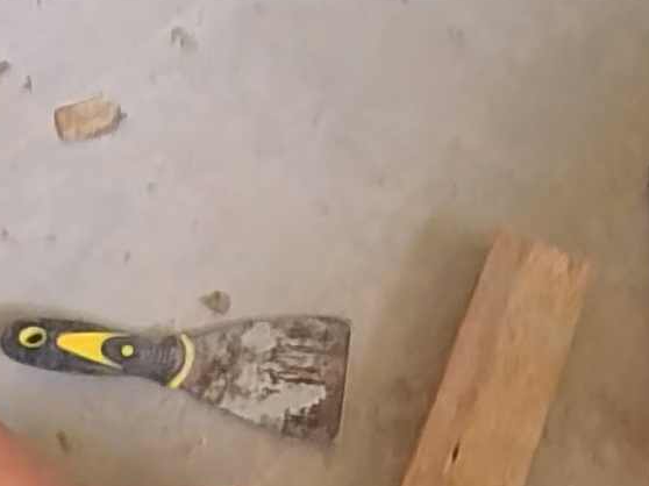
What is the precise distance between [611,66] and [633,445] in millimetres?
257

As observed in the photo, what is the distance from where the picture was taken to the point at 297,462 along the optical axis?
0.47 meters

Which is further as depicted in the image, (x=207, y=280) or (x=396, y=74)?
(x=396, y=74)

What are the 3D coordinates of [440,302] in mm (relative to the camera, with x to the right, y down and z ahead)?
(72, 37, 513)

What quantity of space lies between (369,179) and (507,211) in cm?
9.2

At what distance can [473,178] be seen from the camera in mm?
539

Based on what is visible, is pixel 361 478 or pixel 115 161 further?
pixel 115 161

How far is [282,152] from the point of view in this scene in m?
0.55

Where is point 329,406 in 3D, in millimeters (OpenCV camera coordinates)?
(3, 94, 477)

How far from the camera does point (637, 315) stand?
50.4 cm

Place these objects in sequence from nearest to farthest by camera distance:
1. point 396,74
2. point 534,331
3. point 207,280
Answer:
point 534,331, point 207,280, point 396,74

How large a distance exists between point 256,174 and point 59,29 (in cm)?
18.4

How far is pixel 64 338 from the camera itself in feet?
1.56

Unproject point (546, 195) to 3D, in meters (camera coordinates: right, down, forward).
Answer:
(0.144, -0.031, 0.533)

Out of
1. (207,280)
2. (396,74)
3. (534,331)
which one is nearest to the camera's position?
(534,331)

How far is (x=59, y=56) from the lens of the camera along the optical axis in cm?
57.7

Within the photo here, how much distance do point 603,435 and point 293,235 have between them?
0.22 metres

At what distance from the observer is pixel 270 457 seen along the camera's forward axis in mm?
475

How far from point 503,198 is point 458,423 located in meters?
0.16

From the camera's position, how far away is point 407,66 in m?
0.57

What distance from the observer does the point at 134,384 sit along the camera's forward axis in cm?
48.2

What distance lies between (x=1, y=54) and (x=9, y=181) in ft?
0.33

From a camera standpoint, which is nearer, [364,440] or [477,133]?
[364,440]
